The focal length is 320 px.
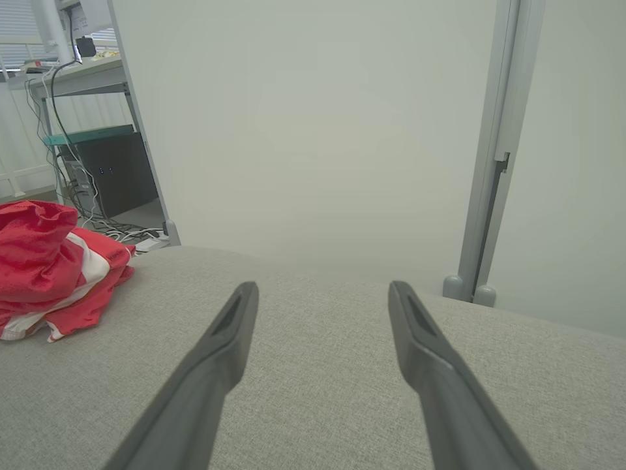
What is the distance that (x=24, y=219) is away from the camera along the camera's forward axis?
33.3 cm

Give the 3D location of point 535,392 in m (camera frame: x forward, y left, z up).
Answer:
(0.254, -0.187, -0.132)

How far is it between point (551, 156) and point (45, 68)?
174.6cm

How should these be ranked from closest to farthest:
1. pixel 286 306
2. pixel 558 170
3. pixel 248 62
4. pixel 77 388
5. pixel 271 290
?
1. pixel 77 388
2. pixel 286 306
3. pixel 271 290
4. pixel 558 170
5. pixel 248 62

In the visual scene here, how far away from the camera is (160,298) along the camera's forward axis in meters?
0.434

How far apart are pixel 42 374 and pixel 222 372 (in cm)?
37.0

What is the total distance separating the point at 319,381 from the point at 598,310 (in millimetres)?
580

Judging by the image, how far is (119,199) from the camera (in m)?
1.999

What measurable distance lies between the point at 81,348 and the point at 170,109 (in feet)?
2.631

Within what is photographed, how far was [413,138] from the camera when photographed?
25.33 inches

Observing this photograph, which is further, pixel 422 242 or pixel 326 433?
pixel 422 242

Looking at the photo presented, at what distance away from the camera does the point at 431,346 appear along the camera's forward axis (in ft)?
0.253

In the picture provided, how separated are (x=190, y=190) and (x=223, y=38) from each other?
1.497 feet

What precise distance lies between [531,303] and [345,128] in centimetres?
51.9

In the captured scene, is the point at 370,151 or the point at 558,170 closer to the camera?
the point at 558,170

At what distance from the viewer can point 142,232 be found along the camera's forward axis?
174.1 cm

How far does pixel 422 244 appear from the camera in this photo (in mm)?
711

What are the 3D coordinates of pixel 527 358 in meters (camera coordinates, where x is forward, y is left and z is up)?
(0.295, -0.207, -0.119)

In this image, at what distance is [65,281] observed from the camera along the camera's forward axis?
35.3 centimetres

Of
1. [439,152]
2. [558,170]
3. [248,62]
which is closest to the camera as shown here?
[558,170]

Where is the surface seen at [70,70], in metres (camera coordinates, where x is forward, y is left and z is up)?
(1.233, 0.908, 0.613)

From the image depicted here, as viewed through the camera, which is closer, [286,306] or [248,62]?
[286,306]

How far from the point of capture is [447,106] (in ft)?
1.947
